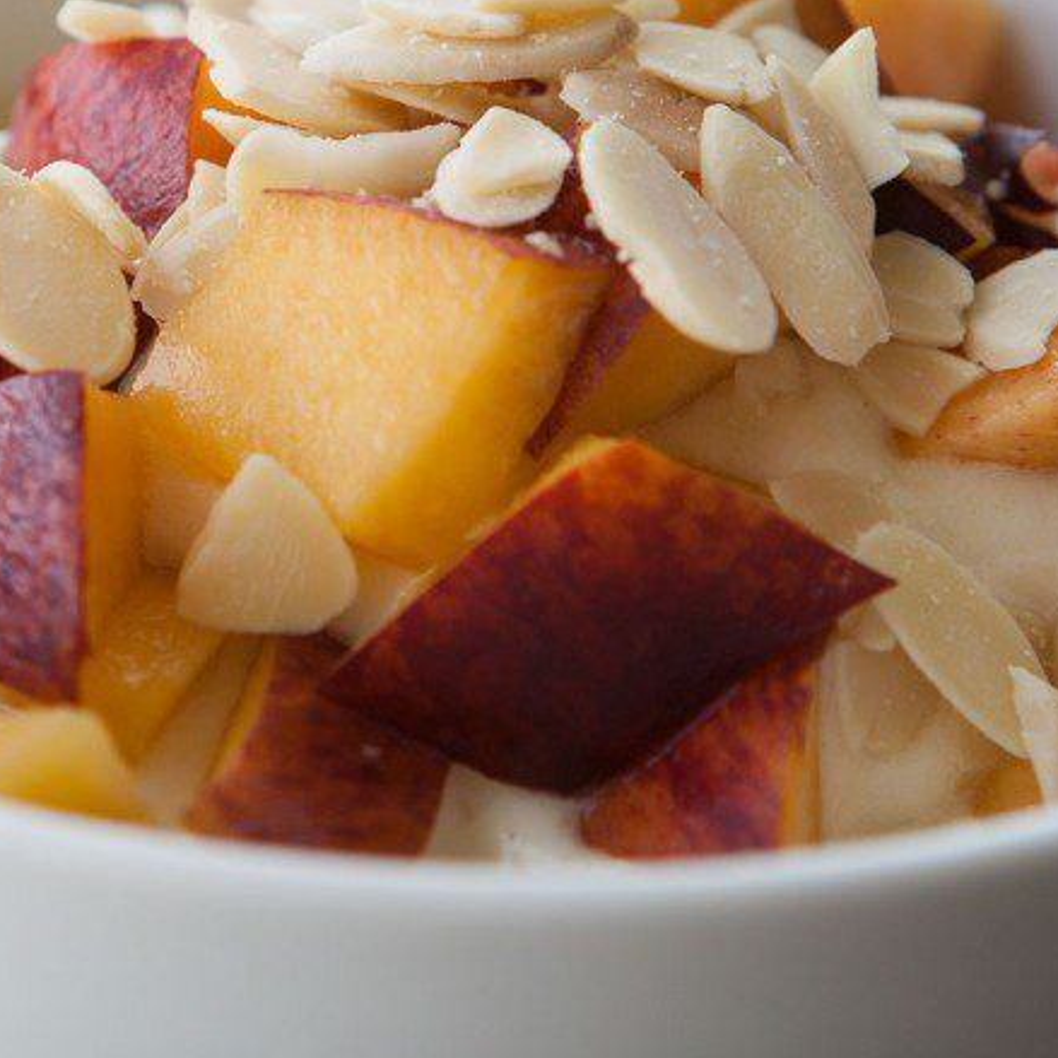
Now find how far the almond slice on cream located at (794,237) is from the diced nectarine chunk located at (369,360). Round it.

1 in

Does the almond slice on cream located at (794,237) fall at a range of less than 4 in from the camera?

no

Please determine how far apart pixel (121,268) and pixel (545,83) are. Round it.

1 in

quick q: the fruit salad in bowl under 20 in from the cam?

yes

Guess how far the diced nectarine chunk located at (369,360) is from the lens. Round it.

9 in

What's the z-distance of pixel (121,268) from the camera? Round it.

9 in

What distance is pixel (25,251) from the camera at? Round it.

9 in

